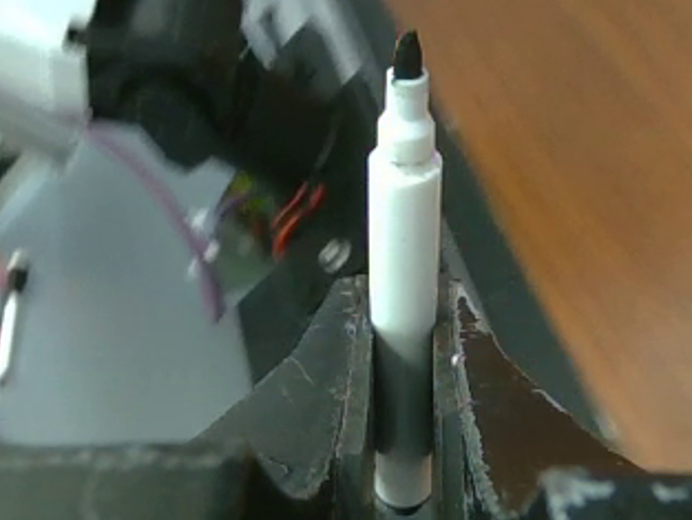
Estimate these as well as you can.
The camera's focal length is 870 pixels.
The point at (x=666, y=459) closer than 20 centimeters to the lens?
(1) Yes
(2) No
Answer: (2)
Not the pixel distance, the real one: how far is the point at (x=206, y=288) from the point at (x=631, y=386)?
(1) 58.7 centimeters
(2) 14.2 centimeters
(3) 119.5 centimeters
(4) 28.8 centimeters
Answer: (4)
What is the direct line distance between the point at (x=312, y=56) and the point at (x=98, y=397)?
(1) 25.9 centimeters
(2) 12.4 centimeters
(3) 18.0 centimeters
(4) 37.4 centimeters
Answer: (1)
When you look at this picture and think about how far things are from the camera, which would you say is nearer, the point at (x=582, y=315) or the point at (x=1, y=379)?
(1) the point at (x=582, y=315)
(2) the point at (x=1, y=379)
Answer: (1)
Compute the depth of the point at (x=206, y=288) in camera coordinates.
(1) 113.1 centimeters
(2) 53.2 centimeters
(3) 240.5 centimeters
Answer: (2)
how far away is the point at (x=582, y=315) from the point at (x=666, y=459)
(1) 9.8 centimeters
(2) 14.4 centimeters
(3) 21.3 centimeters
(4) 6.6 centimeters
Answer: (4)
